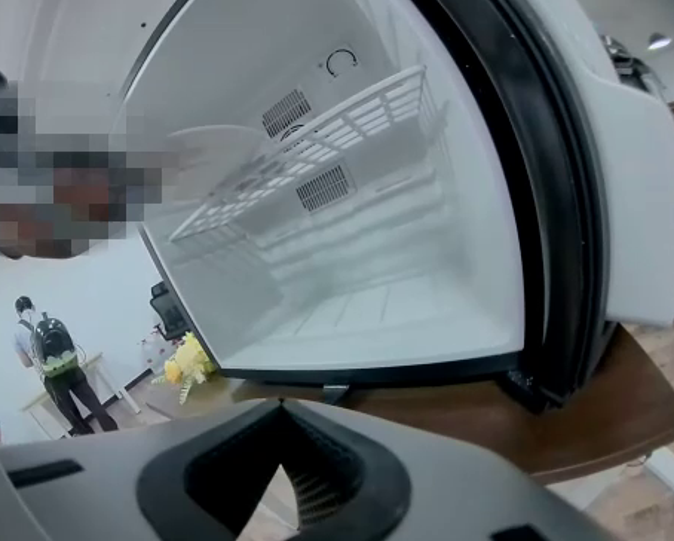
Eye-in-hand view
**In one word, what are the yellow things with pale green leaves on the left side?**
flowers

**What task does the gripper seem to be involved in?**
opening or reaching into a fridge

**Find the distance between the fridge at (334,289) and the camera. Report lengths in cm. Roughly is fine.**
43

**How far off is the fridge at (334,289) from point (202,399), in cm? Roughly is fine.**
32

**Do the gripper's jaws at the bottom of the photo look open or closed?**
closed at the tips

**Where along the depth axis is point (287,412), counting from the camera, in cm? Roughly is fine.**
9

